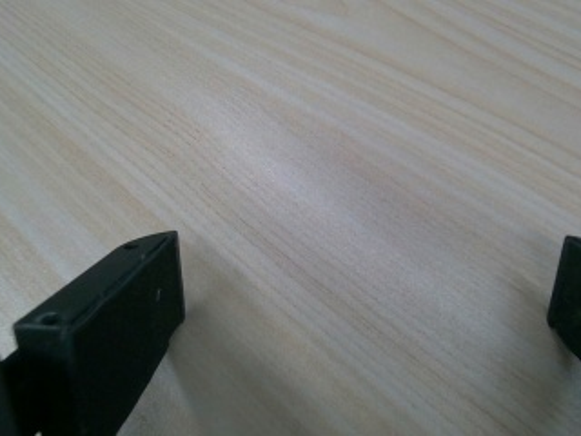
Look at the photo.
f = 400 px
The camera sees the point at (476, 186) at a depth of 11.1 centimetres.
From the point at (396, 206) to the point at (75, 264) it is 9.0 centimetres.
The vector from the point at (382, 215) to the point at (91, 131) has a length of 9.6 centimetres.
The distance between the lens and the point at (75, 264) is 11.1 centimetres.
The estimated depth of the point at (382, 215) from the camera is 11.0 centimetres.
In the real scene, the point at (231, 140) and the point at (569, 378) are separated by 11.1 centimetres, point to point.
